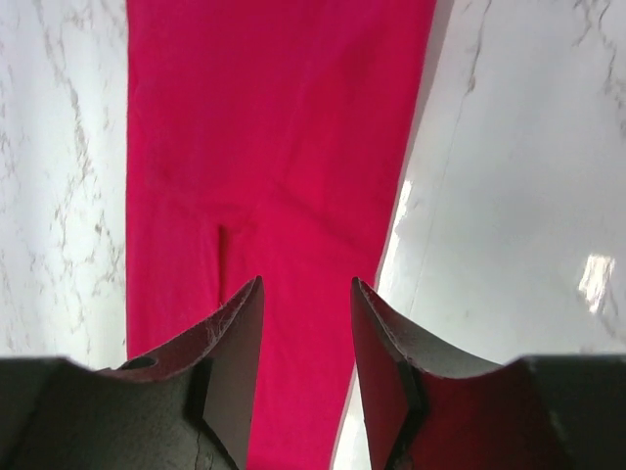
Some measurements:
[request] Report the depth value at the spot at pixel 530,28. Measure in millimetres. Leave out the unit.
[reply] 164
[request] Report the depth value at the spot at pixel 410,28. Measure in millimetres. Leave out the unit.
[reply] 183
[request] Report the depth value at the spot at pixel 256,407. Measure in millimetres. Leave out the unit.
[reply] 280
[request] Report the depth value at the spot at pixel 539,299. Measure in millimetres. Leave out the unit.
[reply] 180
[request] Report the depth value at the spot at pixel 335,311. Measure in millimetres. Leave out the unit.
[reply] 233
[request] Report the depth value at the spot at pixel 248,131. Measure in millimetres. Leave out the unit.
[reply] 242
